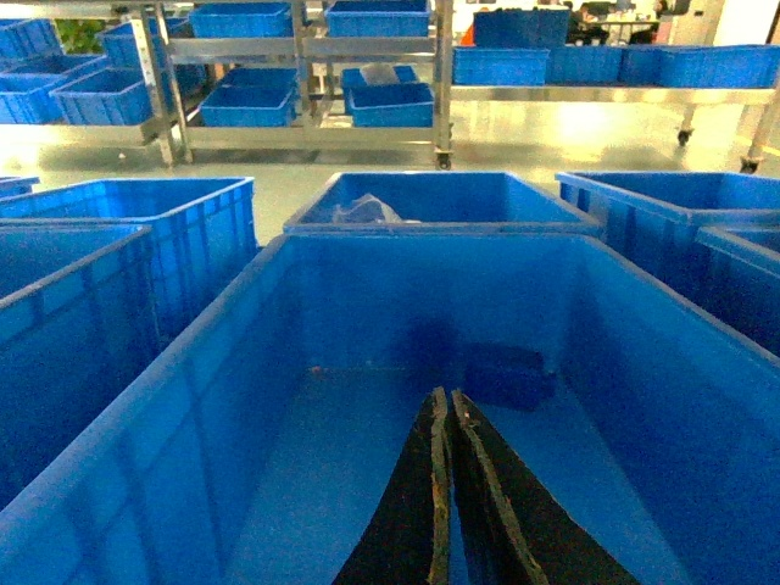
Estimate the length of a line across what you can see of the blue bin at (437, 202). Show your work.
Real span ≈ 33.9 cm
Opposite edges: (312, 202), (567, 204)
Span in the image = √((567 − 312)² + (204 − 202)²) = 255 px
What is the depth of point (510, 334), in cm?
53.0
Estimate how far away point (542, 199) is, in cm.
70.4
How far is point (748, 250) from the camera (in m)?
0.43
